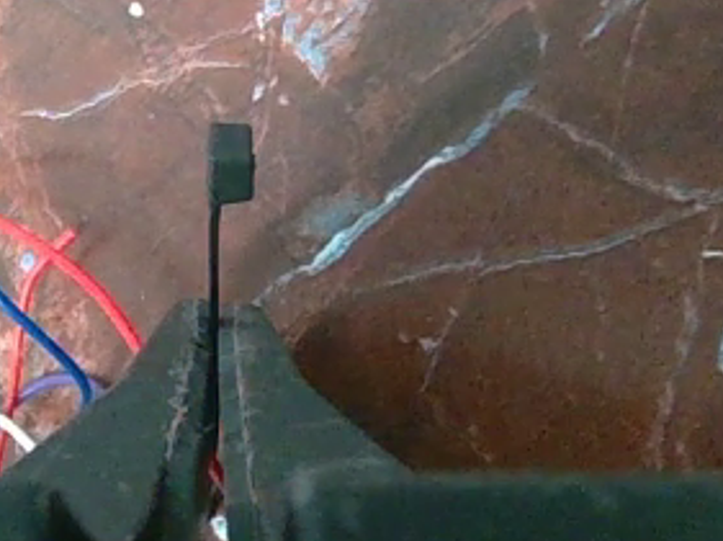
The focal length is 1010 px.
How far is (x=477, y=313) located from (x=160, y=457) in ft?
0.191

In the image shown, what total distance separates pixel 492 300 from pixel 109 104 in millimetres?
84

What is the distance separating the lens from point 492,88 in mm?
135

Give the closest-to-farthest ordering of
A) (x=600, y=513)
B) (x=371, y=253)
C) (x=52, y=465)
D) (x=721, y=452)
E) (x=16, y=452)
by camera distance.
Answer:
(x=600, y=513)
(x=52, y=465)
(x=721, y=452)
(x=371, y=253)
(x=16, y=452)

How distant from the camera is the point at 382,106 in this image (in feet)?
0.474

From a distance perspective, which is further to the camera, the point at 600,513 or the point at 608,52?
the point at 608,52

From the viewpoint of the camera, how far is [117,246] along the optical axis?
0.574 feet

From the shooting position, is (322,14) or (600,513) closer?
(600,513)

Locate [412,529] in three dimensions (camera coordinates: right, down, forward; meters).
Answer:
(0.002, 0.008, 0.034)

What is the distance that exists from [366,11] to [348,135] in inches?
0.72

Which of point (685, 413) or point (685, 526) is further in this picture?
point (685, 413)

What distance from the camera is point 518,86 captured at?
0.435 ft

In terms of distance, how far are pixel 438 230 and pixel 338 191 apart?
0.018m

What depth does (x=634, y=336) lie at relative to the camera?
0.123m

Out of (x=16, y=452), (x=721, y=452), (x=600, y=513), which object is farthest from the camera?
(x=16, y=452)

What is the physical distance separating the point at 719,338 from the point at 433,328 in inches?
1.42

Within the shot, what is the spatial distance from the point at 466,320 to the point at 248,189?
36mm

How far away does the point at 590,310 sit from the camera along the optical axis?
0.126 meters

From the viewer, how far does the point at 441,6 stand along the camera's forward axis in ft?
0.459

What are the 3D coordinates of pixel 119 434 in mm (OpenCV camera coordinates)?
(-22, 15, 93)

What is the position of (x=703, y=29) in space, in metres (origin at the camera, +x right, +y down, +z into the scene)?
(0.039, -0.028, 0.120)

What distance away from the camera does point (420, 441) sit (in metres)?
0.138

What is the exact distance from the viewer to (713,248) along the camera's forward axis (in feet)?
0.387
